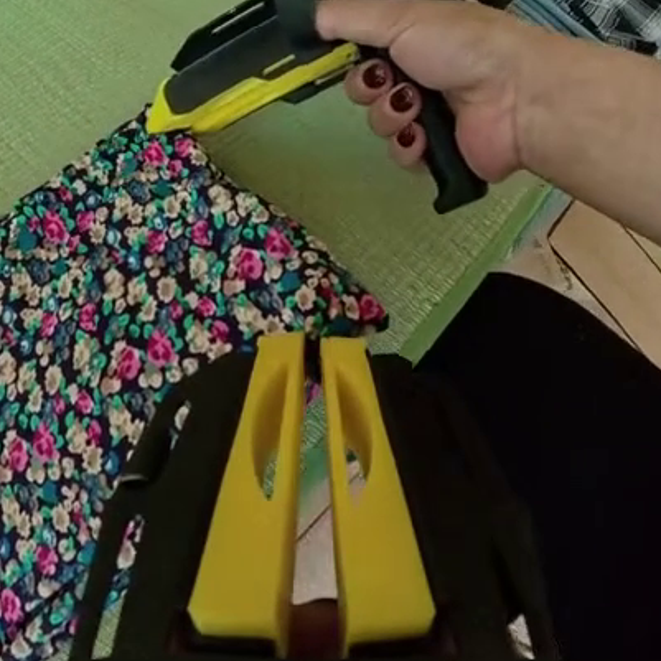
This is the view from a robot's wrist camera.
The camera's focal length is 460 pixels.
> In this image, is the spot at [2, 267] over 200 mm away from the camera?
Yes.
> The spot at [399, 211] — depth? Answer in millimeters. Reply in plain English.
Close to 459 mm.
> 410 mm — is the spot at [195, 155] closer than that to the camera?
Yes.
